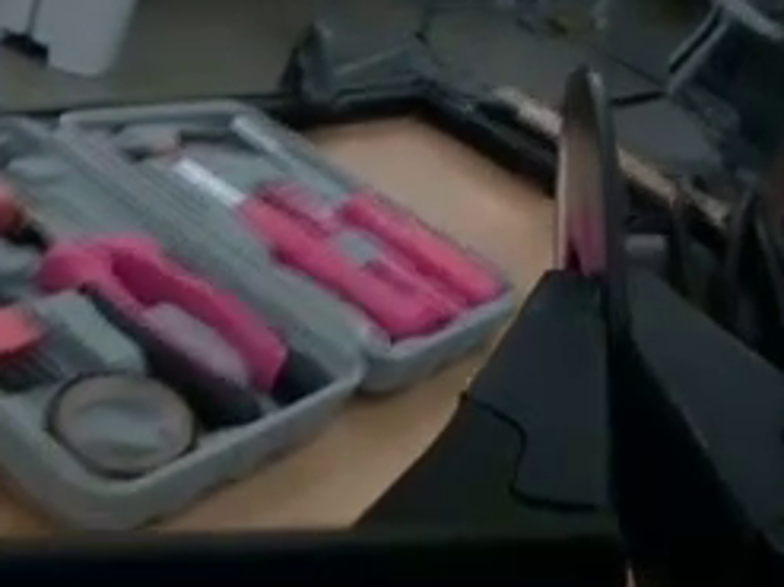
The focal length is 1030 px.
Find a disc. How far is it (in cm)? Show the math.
Location: (125, 426)
Endpoints: (49, 426), (195, 426)
Apparent span = 195 - 49 = 146 px
Real span ≈ 4.1 cm
Depth = focal length * real span / apparent span = 1030 * 4.1 / 146 = 28.9 cm
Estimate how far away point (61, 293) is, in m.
0.348
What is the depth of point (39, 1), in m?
2.453
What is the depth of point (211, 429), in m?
0.325
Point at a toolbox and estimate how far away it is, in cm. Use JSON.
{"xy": [42, 306], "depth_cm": 34.0}
